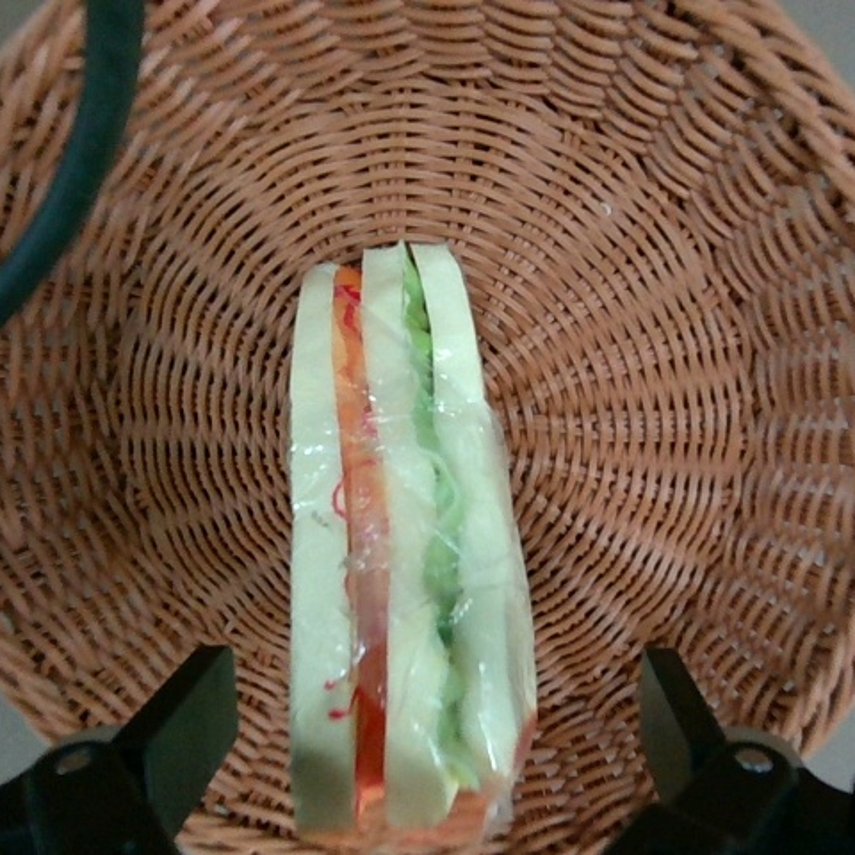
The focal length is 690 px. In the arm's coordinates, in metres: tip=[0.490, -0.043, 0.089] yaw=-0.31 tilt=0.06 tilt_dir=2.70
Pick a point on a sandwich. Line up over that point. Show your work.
Sandwich: pixel (407, 554)
Going straight down, the gripper lands at: (443, 658)
Error right in the image ≈ -0.006 m
Error up in the image ≈ 0.029 m
Image right, in the arm's axes = (cos(yaw), sin(yaw)) = (cos(-0.31), sin(-0.31)) = (0.952, -0.305)
Image up, in the arm's axes = (-sin(yaw), cos(yaw)) = (0.305, 0.952)
Move = error right × image right + error up × image up = -0.006 × (0.952, -0.305) + 0.029 × (0.305, 0.952) = (0.003, 0.029) m
Goal = tip + move = (0.490, -0.043) + (0.003, 0.029) = (0.493, -0.014) m
Length of the move = √(0.003² + 0.029²) = 0.029 m
Lined up before moving (within 0.02 m)? 0.029 ≥ 0.02, so no
